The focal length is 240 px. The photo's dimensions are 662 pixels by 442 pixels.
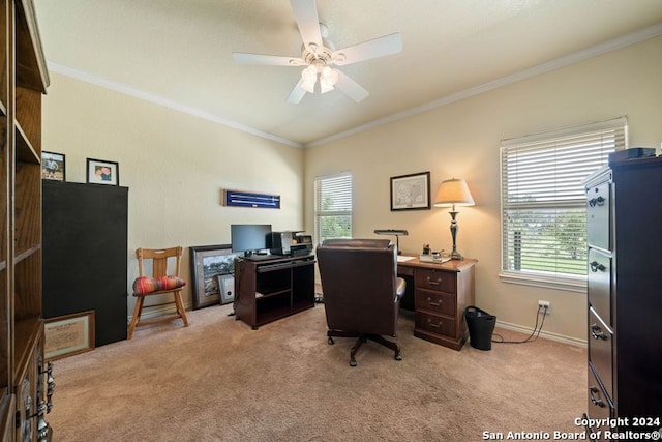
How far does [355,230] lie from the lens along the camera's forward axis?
3.97 metres

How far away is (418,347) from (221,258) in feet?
9.11

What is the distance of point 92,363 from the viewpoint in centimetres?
200

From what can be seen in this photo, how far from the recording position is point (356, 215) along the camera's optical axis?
395 centimetres

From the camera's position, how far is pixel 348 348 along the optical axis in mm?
2281

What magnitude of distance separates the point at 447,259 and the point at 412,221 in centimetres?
79

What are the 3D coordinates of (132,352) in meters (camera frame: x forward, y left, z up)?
(2.18, 1.76, -1.17)

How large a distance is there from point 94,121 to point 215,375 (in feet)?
9.36

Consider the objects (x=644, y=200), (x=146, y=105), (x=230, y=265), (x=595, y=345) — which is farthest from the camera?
(x=230, y=265)

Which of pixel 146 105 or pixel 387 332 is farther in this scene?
pixel 146 105

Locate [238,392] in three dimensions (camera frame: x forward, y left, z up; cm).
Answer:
(169, 64, -118)

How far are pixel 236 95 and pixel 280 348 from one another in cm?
283

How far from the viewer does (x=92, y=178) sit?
258 cm

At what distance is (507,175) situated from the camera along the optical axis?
8.53 ft

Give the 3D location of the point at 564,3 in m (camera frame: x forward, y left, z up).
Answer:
(1.71, -1.63, 1.52)

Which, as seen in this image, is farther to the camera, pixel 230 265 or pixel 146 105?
pixel 230 265

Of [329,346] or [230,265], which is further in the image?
[230,265]

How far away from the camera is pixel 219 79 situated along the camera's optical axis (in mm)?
2604

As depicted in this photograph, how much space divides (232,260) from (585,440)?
372 centimetres

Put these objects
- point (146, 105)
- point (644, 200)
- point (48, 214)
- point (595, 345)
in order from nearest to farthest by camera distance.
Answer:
point (644, 200) → point (595, 345) → point (48, 214) → point (146, 105)

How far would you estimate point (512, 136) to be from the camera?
8.36 ft

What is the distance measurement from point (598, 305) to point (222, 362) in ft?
7.89

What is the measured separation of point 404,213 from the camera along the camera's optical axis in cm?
338
